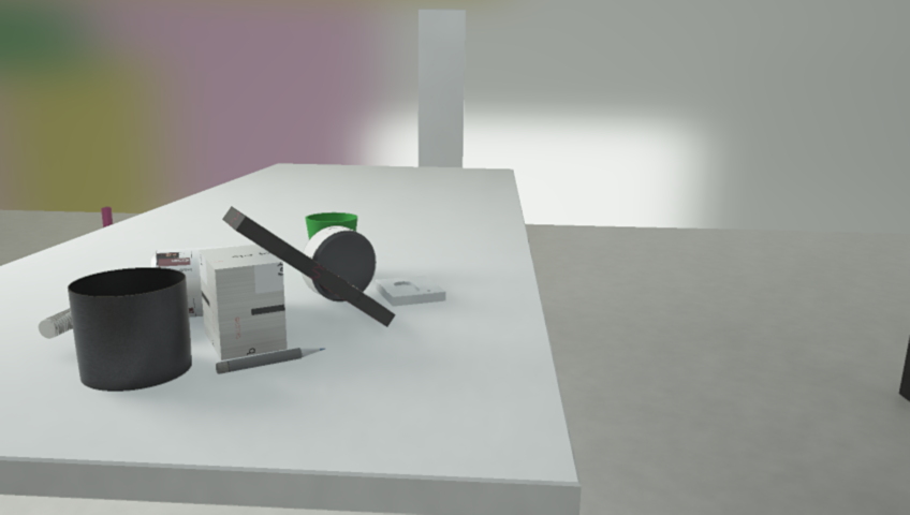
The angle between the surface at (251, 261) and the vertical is 88°.
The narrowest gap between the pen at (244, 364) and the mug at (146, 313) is 2.5 cm.
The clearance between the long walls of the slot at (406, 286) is 2.4 cm.
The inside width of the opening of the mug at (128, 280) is 9.0 cm.
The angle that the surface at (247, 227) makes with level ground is 90°.
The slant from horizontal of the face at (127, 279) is 90°.
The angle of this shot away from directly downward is 76°.
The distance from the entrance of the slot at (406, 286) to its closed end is 0.5 cm.
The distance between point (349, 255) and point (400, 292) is 7.3 cm.
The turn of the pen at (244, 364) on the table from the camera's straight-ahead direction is 59°.
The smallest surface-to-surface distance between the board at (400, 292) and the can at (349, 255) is 1.5 cm.
